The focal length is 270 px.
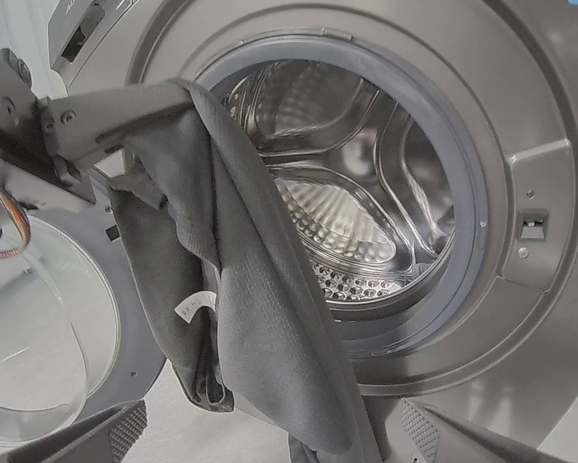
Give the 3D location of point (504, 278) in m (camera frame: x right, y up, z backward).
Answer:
(0.166, -0.031, -0.178)

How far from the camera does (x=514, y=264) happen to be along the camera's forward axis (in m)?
0.170

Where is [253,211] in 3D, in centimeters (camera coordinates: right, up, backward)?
(-1.7, 1.0, -13.2)

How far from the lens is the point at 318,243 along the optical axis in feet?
2.013

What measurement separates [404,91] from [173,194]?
0.493ft

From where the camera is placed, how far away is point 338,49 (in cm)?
16.6

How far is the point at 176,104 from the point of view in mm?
123

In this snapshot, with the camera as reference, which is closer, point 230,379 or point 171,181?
point 171,181

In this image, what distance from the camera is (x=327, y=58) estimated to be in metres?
0.171

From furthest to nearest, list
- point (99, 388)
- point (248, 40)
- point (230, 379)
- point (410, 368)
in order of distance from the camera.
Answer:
point (99, 388) > point (410, 368) > point (248, 40) > point (230, 379)

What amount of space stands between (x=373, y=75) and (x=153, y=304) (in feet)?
0.677

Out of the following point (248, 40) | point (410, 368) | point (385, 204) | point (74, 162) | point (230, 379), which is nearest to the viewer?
point (74, 162)

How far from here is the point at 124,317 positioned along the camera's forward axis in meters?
0.317

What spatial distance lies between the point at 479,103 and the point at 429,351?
216 mm

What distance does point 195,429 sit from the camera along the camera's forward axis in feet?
1.738

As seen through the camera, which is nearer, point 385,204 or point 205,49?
point 205,49

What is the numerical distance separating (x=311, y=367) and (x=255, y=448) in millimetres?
500

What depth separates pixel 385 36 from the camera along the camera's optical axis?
0.506 feet

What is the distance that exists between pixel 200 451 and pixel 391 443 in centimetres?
42.1

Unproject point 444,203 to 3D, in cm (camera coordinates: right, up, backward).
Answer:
(28.1, 5.5, -46.4)

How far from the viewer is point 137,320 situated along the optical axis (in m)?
0.326

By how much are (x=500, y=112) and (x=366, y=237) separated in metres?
0.424

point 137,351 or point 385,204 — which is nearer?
point 137,351
